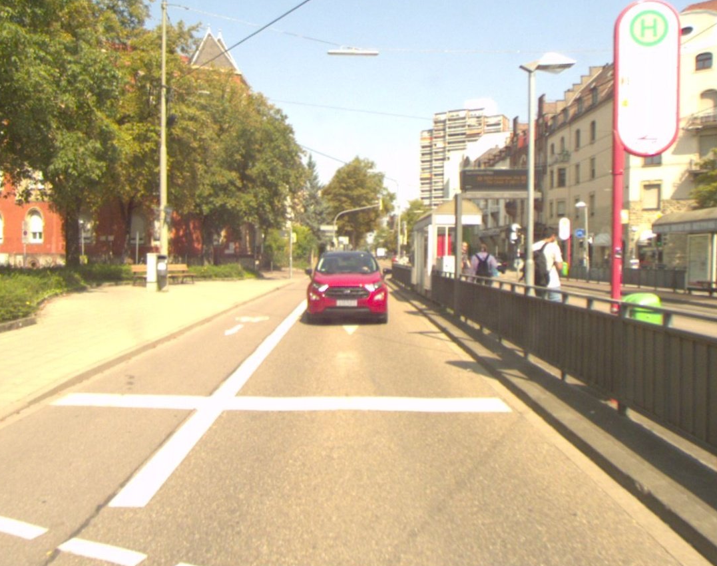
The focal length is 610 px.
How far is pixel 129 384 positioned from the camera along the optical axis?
753 cm

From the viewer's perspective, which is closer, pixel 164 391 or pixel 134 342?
pixel 164 391

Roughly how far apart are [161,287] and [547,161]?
61.5 m

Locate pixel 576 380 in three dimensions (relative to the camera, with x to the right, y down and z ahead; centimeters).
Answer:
(210, 96, 644)

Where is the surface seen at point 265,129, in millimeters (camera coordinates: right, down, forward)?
(-5990, -9389, 36247)

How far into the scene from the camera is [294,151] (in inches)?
1350

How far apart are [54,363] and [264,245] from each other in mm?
45332

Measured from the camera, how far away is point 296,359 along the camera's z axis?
1066 cm

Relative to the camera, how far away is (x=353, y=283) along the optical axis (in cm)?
1548

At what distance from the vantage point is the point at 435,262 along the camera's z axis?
58.3 feet

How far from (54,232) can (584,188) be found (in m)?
48.3

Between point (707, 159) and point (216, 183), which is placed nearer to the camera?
point (216, 183)

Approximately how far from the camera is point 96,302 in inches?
635

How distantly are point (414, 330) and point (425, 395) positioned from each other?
22.6 ft

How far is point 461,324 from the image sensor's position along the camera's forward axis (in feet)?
42.4

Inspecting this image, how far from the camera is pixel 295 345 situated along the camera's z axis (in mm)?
12307

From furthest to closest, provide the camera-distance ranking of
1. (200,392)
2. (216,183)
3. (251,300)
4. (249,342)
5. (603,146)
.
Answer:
1. (603,146)
2. (216,183)
3. (251,300)
4. (249,342)
5. (200,392)

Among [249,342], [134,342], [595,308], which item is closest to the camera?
[134,342]

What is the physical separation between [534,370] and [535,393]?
285 mm

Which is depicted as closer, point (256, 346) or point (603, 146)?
point (256, 346)

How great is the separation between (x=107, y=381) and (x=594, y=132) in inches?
2351

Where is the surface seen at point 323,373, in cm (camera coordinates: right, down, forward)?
(-63, 138, 929)

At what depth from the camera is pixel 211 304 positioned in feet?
58.1
